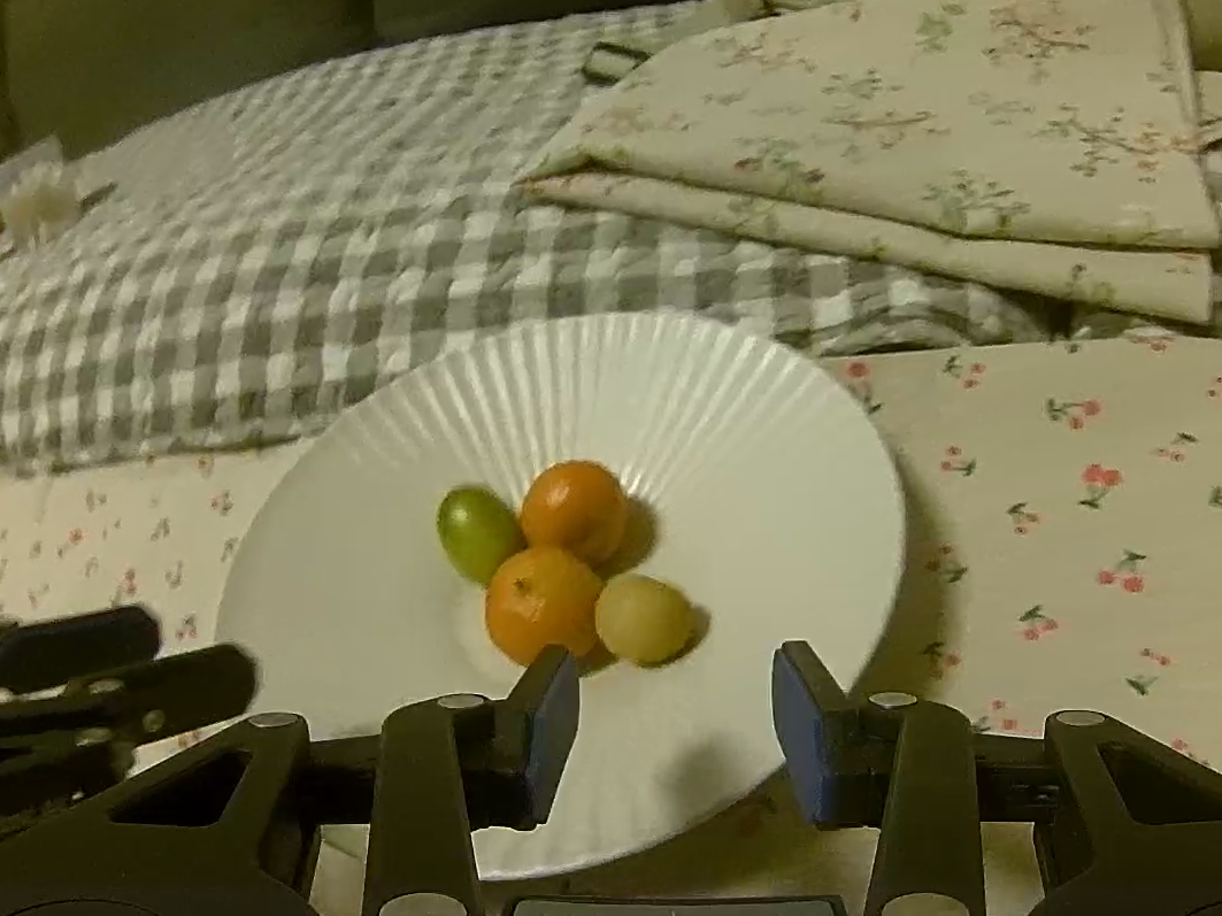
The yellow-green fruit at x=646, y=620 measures 2.8 cm across.
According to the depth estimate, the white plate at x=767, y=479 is 26.7 cm from the camera.
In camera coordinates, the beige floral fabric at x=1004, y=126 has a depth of 36.2 cm.
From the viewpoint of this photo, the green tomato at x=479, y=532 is 26.9 cm away.
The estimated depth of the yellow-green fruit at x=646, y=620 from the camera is 23.7 cm.
